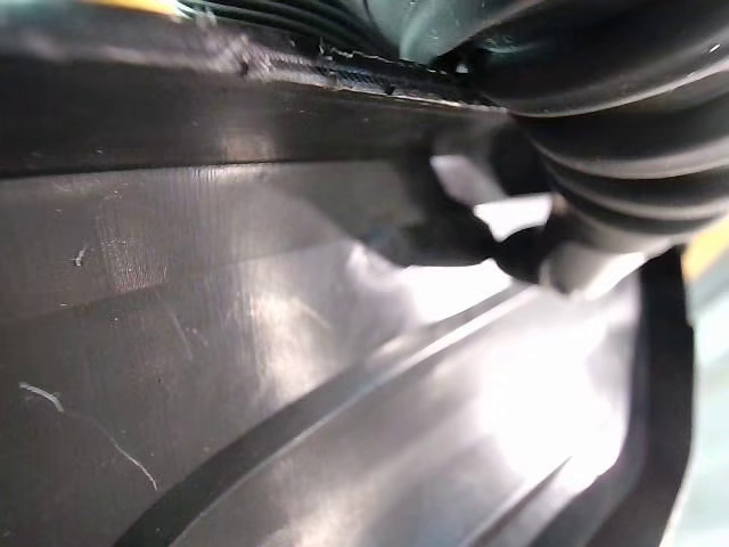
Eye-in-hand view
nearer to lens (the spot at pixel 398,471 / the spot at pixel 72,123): the spot at pixel 72,123
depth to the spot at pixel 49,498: 4 in
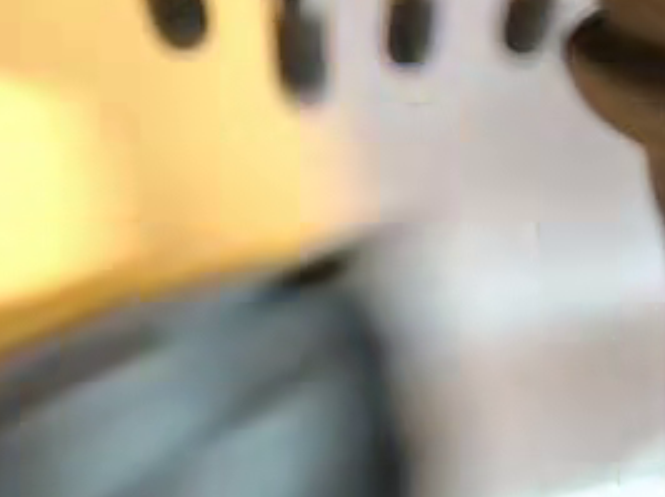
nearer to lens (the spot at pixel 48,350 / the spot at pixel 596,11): the spot at pixel 596,11
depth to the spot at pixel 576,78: 3 in
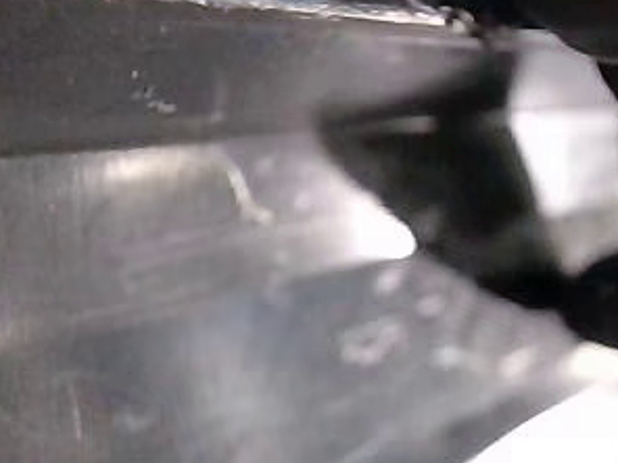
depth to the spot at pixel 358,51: 3 in
